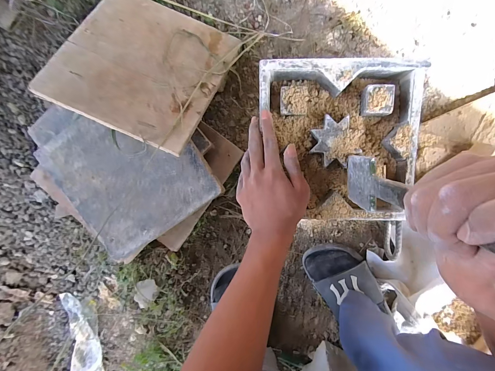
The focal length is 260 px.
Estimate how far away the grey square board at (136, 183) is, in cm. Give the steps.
Edge pixels: (53, 105), (155, 239)
Physical span ≈ 30.4 cm
Span in pixels = sqrt((155 - 53)^2 + (239 - 105)^2) = 168 px
Depth = focal length * physical span / span in pixels = 260 * 30.4 / 168 = 47.0 cm
